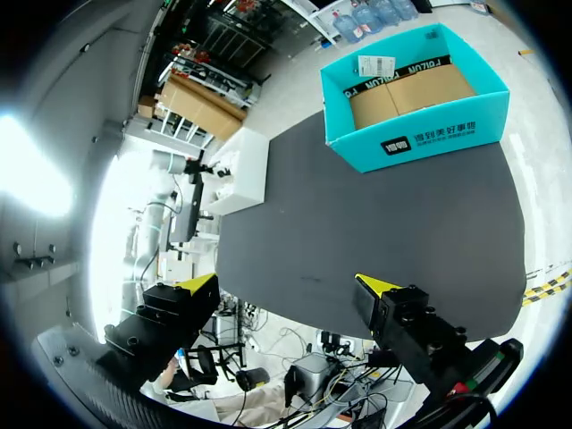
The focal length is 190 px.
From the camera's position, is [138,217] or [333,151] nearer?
[333,151]

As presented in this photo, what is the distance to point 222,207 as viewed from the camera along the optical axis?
0.846 metres

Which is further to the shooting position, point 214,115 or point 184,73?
point 214,115

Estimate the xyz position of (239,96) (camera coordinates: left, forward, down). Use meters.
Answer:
(0.909, 3.075, -2.199)

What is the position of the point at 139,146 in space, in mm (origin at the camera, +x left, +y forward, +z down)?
(3919, 3681, -1717)

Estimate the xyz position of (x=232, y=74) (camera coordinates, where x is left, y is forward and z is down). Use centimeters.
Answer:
(104.6, 283.7, -261.2)

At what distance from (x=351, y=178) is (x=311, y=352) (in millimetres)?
1270

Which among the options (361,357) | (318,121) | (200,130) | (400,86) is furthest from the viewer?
(200,130)

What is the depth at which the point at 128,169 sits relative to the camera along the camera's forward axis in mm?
3440

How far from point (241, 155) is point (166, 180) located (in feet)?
1.255

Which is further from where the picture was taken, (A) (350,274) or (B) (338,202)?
(B) (338,202)

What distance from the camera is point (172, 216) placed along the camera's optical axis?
7.950ft

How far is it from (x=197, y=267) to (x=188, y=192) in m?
2.313

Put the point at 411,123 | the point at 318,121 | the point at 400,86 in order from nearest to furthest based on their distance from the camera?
the point at 411,123 < the point at 400,86 < the point at 318,121

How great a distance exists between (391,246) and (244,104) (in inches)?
145.17

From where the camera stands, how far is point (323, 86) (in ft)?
1.339

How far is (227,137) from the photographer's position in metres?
3.691

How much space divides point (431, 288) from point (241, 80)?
399.1 cm

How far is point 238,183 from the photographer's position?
666 millimetres

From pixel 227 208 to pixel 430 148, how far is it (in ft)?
2.663

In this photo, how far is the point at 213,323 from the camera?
1.762 m

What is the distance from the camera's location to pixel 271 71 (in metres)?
3.085

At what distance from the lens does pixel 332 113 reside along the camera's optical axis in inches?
15.62
